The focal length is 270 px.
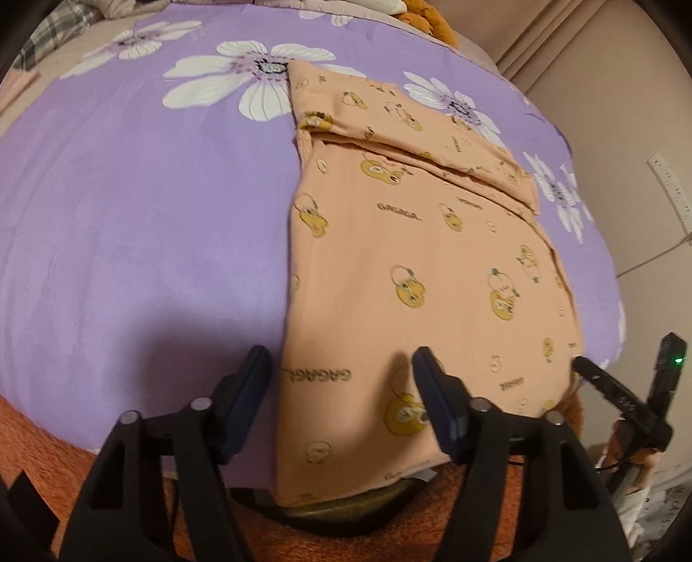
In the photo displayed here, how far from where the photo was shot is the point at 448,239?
0.18m

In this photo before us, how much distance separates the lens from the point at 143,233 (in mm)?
109

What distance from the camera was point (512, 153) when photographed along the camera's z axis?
389 millimetres

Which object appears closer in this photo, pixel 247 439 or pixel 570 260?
pixel 247 439

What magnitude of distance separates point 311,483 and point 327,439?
0.03m

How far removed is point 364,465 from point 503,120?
720 mm

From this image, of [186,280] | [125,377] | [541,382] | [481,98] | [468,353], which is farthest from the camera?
[481,98]

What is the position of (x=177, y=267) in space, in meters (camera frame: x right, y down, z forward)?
(-0.081, -0.006, 0.110)

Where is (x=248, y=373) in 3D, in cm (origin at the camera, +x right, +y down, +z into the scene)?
(-3.5, 3.3, 8.8)

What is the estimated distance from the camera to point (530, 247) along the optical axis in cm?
24.7

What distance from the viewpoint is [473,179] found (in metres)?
0.25

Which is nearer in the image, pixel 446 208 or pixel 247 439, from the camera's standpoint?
pixel 247 439

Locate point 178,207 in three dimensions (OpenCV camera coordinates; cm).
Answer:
(-9.2, -4.1, 12.2)

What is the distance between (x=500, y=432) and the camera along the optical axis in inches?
2.32

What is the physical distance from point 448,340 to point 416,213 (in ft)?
0.30

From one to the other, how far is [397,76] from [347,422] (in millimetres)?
476

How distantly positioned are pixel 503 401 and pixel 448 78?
2.131ft

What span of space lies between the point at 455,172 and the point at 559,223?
28.6 cm

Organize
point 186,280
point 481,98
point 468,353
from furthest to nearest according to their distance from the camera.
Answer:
point 481,98
point 468,353
point 186,280

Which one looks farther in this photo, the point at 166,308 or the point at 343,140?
the point at 343,140

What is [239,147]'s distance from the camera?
155 millimetres

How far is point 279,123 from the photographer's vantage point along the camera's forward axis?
0.590 feet

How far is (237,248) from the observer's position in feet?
0.41
